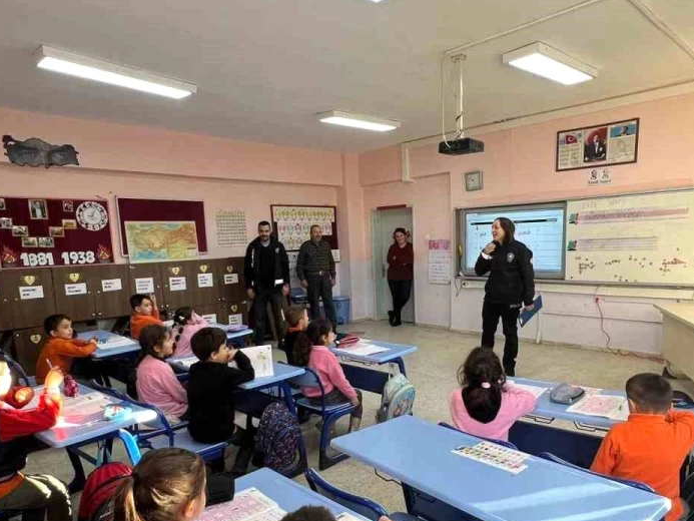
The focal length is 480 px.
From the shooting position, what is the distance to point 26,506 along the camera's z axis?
6.60ft

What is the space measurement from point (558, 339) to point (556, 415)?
14.4 feet

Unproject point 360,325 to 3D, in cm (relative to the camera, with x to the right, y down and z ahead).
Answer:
(24, 114, 807)

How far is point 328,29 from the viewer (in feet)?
11.4

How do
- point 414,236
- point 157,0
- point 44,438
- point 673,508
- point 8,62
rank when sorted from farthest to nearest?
1. point 414,236
2. point 8,62
3. point 157,0
4. point 44,438
5. point 673,508

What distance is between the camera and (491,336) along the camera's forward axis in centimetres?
486

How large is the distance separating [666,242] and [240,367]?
15.4ft

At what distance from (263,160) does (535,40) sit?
14.3 ft

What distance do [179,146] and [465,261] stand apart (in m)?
4.12

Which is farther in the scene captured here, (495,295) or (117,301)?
(117,301)

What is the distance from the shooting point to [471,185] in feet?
22.3

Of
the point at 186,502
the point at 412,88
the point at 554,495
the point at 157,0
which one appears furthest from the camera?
the point at 412,88

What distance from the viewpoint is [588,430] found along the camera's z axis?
7.91ft

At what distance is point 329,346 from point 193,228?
13.1 ft

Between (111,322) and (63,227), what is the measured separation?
1.18 m

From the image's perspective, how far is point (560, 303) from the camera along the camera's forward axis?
5.96 metres

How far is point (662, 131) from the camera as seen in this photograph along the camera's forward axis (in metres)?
5.13

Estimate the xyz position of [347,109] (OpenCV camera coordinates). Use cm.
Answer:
(2, -162, 562)

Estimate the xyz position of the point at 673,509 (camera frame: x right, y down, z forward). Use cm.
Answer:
(111, 85, 150)

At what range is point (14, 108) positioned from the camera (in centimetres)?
528

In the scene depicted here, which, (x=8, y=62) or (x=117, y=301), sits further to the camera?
(x=117, y=301)

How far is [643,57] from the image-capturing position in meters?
4.25

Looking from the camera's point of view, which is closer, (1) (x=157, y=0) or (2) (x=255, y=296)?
(1) (x=157, y=0)
